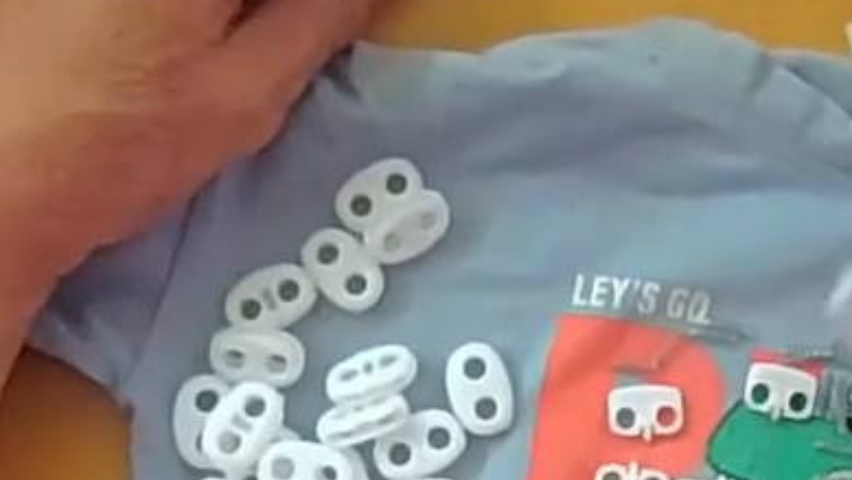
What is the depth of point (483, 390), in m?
0.31
